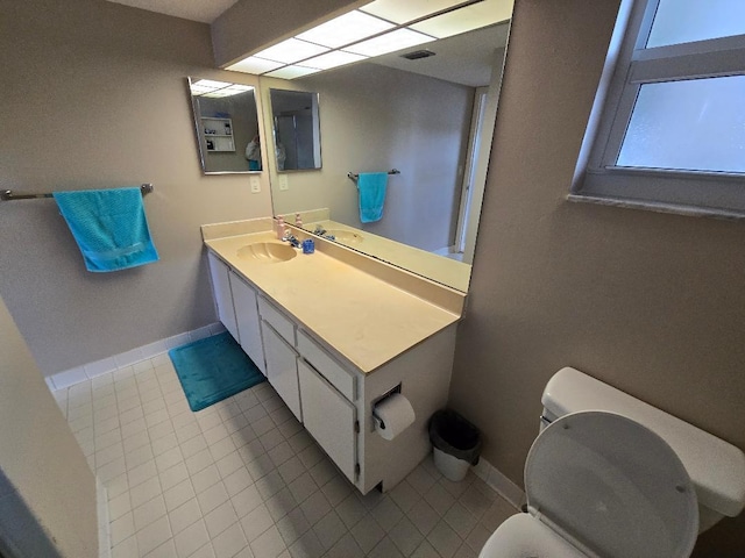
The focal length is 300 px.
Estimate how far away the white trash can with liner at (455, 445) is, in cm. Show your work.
Endpoints: (453, 410), (453, 481)
True size ≈ 35.2 cm
Size in the image = 481 - 410 = 71 px
Depth = focal length * true size / size in the image = 300 * 35.2 / 71 = 148.7 cm
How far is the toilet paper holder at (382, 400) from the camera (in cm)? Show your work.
Endpoints: (400, 383), (380, 426)
True size ≈ 18.4 cm
Size in the image = sqrt((400 - 380)^2 + (426 - 383)^2) = 47 px
Depth = focal length * true size / size in the image = 300 * 18.4 / 47 = 117.4 cm
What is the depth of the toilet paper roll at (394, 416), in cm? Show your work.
Endpoints: (375, 429), (411, 403)
True size ≈ 16.4 cm
Size in the image = sqrt((411 - 375)^2 + (429 - 403)^2) = 44 px
Depth = focal length * true size / size in the image = 300 * 16.4 / 44 = 111.8 cm
